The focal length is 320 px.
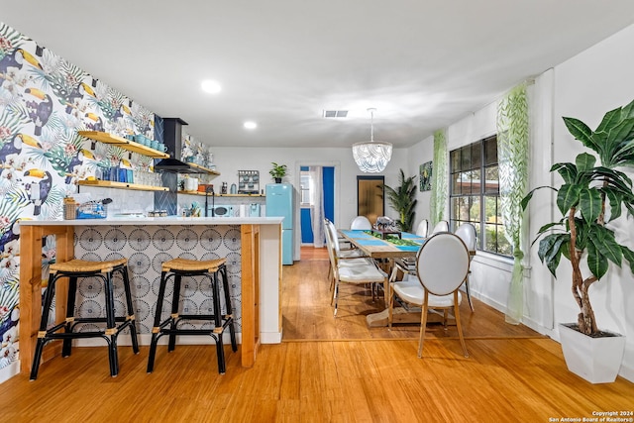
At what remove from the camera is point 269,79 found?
3143mm

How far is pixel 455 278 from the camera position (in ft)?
8.35

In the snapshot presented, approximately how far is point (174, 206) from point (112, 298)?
281 cm

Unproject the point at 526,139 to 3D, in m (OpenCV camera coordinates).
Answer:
(2.07, -0.71, 3.17)

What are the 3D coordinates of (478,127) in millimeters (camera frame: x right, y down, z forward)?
(2105, -1095, 4172)

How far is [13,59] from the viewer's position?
7.41 ft

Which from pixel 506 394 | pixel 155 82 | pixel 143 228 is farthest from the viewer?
pixel 155 82

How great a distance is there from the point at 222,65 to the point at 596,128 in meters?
2.96

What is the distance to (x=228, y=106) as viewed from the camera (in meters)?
4.01

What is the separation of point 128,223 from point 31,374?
1189 millimetres

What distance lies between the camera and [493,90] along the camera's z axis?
11.3ft

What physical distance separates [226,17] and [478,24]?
1.70 meters

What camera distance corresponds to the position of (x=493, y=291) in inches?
149

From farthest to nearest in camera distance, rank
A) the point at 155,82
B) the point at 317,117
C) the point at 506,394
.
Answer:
the point at 317,117, the point at 155,82, the point at 506,394

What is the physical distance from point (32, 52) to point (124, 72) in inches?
26.7

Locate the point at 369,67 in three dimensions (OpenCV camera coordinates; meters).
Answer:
(0.48, -1.29, 2.88)

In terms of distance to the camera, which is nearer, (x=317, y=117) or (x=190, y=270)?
(x=190, y=270)

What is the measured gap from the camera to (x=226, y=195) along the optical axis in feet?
21.5

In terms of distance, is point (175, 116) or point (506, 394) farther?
point (175, 116)

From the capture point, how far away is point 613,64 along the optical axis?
2344 millimetres

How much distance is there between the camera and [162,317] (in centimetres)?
268

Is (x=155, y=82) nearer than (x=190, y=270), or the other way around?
(x=190, y=270)

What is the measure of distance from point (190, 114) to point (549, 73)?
13.5 feet
